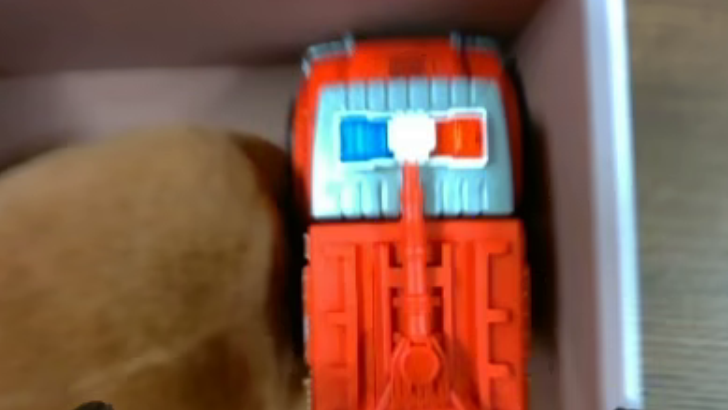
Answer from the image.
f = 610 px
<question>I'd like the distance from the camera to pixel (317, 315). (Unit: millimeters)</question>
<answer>122 millimeters</answer>
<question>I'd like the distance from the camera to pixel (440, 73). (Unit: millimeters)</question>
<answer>131 millimeters</answer>
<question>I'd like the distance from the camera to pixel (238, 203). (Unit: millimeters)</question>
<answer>126 millimeters</answer>
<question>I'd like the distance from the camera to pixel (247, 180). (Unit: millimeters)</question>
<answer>128 millimeters</answer>
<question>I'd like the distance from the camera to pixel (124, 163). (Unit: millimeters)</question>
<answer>125 millimeters</answer>
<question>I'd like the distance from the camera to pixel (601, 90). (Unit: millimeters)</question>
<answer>104 millimeters</answer>
